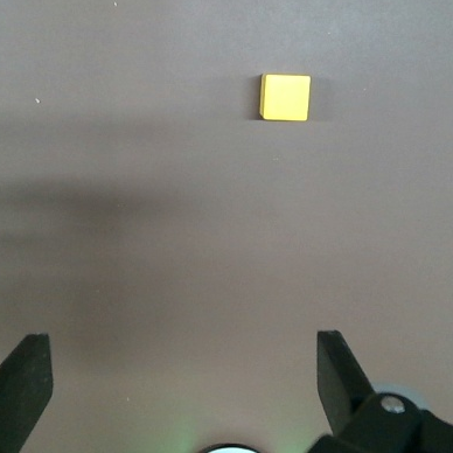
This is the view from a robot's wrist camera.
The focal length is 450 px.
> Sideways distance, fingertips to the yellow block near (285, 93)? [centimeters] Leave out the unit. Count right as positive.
+9.4
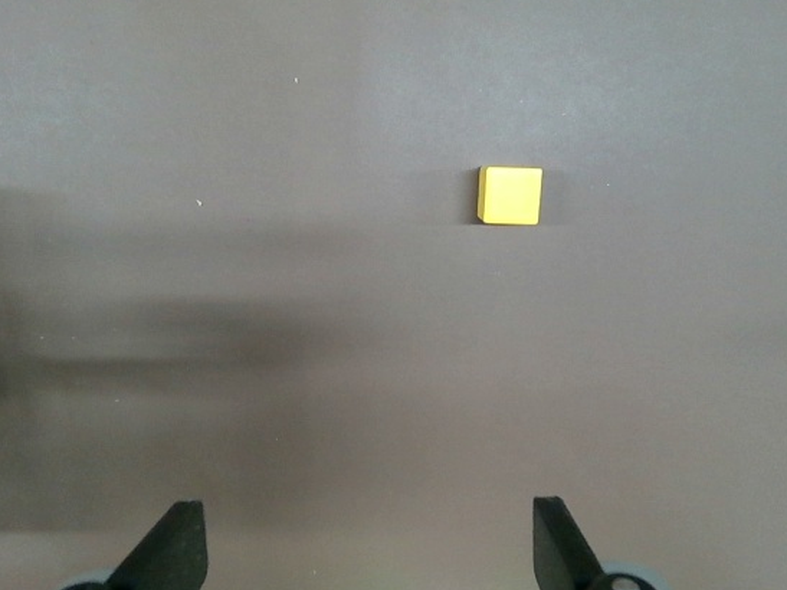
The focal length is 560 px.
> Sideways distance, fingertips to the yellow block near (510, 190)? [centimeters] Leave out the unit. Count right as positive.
+10.7
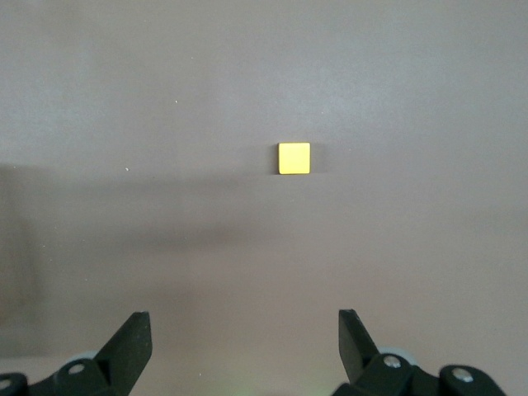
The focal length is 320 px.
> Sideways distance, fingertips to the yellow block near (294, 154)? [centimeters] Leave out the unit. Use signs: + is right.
+6.0
